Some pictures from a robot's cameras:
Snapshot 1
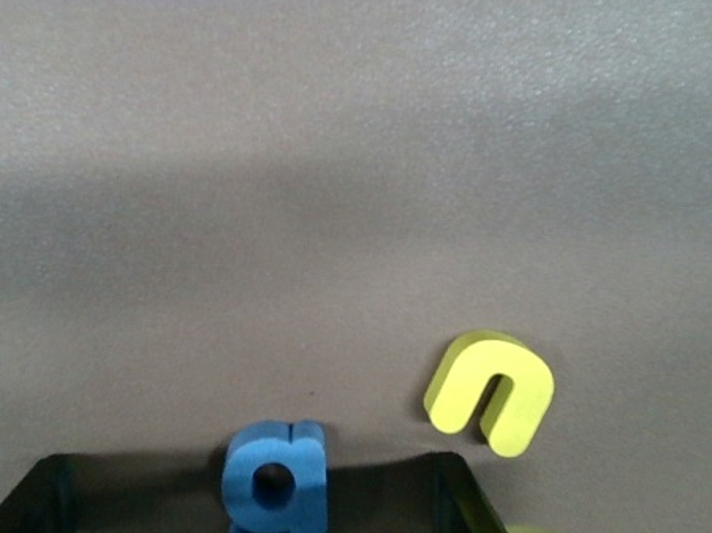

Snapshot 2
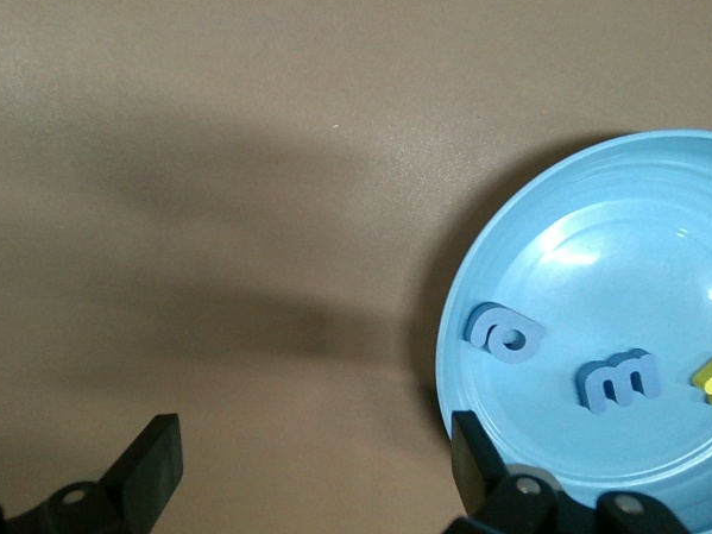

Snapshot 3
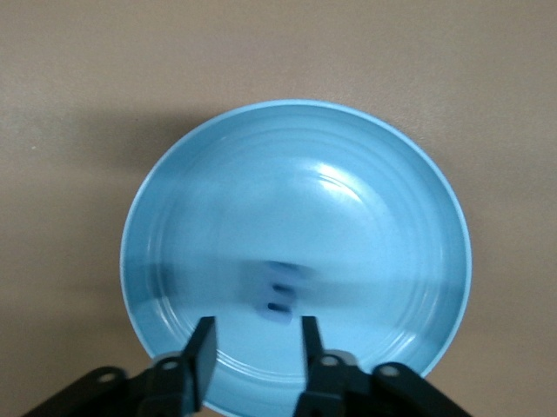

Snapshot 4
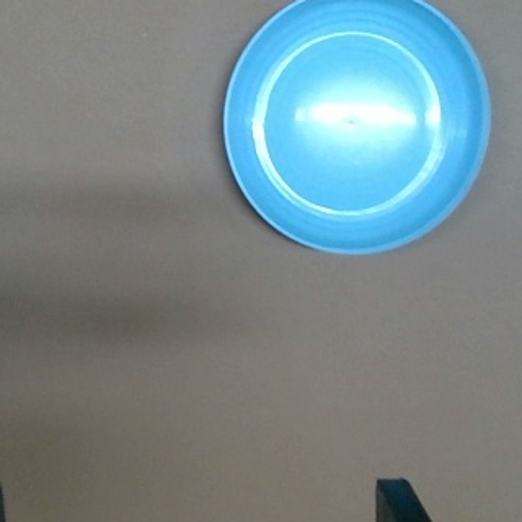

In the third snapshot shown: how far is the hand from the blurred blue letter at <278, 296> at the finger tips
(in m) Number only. 0.043
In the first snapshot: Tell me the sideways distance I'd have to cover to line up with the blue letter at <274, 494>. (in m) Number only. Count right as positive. +0.006
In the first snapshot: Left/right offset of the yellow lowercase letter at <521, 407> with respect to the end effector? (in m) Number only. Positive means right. +0.060
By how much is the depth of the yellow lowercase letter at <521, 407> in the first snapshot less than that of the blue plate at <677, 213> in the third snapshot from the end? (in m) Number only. 0.079
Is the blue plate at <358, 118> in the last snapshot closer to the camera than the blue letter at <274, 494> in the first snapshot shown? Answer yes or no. No
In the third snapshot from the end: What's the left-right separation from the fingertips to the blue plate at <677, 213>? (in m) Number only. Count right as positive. +0.165
